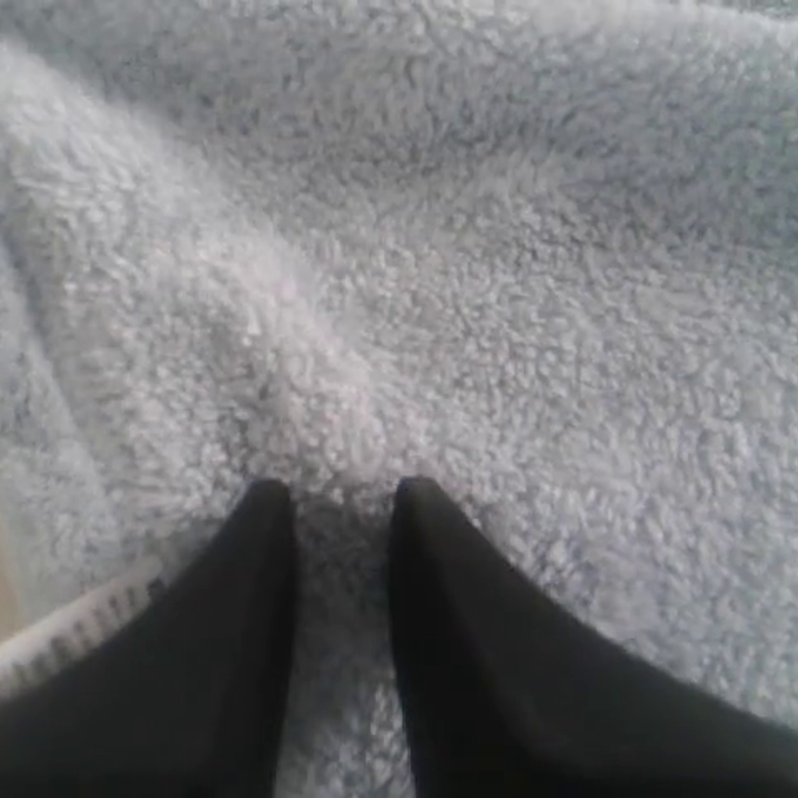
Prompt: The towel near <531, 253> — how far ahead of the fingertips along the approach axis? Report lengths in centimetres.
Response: approx. 4.1 cm

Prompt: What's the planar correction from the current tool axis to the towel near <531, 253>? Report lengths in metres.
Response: right by 0.032 m, up by 0.039 m

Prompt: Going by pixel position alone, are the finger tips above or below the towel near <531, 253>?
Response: below

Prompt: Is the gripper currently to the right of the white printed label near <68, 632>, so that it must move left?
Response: yes

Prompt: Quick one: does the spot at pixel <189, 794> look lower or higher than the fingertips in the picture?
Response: lower

